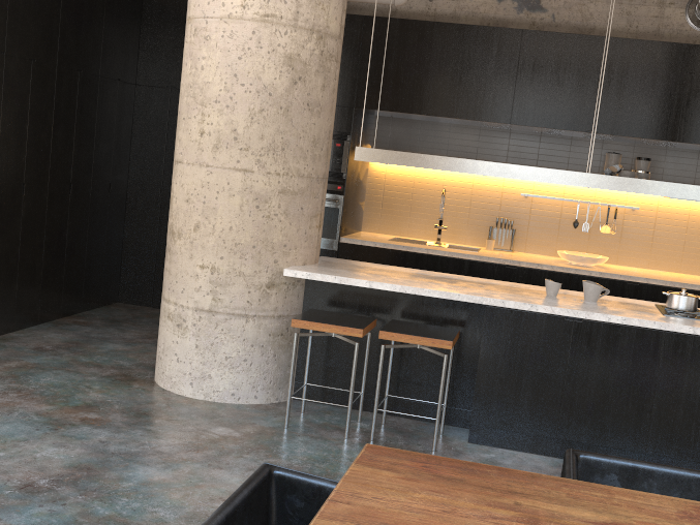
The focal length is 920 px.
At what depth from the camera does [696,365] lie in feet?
18.0

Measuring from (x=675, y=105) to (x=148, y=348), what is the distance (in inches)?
195

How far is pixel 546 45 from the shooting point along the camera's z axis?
8.16 metres

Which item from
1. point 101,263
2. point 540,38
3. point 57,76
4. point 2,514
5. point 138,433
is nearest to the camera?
point 2,514

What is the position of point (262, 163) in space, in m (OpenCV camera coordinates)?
(-0.57, -0.64, 5.97)

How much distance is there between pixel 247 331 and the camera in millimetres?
6097

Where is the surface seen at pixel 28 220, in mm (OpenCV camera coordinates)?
(-2605, -339, 7491)

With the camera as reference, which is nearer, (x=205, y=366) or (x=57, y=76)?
(x=205, y=366)

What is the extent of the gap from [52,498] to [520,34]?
19.1 feet

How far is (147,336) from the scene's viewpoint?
7888mm

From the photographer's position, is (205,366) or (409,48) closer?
(205,366)

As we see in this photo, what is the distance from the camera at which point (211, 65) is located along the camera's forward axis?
596 centimetres

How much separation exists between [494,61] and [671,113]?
5.30 feet

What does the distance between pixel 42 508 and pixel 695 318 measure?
158 inches

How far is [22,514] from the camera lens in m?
4.06

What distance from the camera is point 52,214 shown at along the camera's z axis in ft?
25.7

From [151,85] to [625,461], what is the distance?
6820 millimetres

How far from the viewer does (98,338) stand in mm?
7607

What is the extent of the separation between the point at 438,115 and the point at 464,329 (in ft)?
9.60

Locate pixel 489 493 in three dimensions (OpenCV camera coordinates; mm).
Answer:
(427, 707, 2790)

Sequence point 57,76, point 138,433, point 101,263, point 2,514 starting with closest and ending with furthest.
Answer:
1. point 2,514
2. point 138,433
3. point 57,76
4. point 101,263

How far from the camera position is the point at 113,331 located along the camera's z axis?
7.94m

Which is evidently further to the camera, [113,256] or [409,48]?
[113,256]
